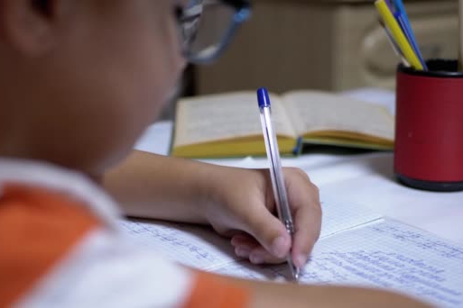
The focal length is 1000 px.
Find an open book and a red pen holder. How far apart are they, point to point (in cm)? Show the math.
Open book: at (289, 122), depth ≈ 101.0 cm
Red pen holder: at (441, 126), depth ≈ 82.7 cm
Offset in the image plane ≈ 11.4 cm
Depth offset = 101.0 − 82.7 = 18.3 cm
Distance = √(offset in the image plane² + depth offset²) = √(11.4² + 18.3²) = 21.6 cm
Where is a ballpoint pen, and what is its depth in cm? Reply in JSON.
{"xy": [276, 170], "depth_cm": 73.3}
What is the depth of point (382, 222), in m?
0.775
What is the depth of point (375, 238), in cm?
74.3
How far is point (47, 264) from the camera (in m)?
0.493
